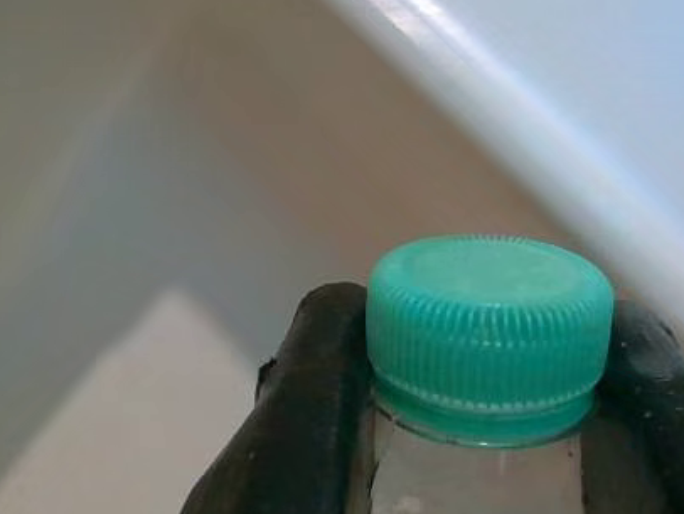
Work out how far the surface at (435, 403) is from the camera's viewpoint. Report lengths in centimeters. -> 7.2 centimetres.
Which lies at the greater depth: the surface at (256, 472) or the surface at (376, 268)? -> The surface at (376, 268).
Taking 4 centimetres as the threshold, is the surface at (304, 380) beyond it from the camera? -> Yes.
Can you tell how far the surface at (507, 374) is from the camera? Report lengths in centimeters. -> 7.0 centimetres.
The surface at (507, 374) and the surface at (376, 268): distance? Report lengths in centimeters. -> 2.3 centimetres.
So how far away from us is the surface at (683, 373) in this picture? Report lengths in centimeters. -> 7.0 centimetres.
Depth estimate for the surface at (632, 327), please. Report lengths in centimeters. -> 8.0 centimetres.
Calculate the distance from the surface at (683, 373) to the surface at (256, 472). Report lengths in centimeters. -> 4.7 centimetres.
